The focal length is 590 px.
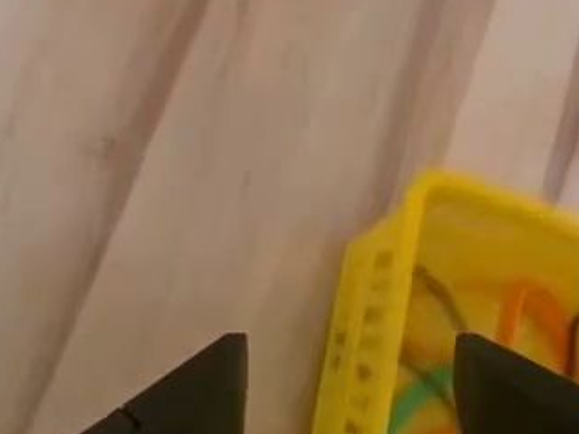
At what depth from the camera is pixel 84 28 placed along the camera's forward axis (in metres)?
0.168

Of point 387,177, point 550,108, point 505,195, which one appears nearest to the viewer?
point 505,195

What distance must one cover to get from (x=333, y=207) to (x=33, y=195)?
3.48 inches

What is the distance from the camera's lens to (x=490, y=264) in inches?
7.41

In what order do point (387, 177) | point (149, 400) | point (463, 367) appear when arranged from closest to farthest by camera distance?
point (149, 400) < point (463, 367) < point (387, 177)

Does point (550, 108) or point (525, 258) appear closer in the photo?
point (525, 258)

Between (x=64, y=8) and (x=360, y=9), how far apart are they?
0.309 ft

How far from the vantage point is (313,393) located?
180 millimetres

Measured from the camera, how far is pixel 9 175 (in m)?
0.156

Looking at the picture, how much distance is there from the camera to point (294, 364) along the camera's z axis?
0.588ft

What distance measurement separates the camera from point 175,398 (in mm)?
76

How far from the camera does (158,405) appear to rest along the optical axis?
0.239ft

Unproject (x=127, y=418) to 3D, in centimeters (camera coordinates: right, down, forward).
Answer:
(-1.9, 2.4, 7.0)

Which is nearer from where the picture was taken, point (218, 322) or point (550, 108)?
point (218, 322)

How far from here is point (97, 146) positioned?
0.165 meters

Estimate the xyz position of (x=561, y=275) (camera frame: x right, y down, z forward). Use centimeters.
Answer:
(9.0, 1.9, 18.9)

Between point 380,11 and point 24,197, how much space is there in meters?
0.130

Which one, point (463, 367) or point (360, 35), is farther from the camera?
point (360, 35)

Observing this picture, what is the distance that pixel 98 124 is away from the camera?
166mm

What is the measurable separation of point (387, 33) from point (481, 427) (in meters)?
0.150

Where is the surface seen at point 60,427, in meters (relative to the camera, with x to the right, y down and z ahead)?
(-0.060, 0.056, 0.153)

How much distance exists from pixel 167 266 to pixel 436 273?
0.087 metres
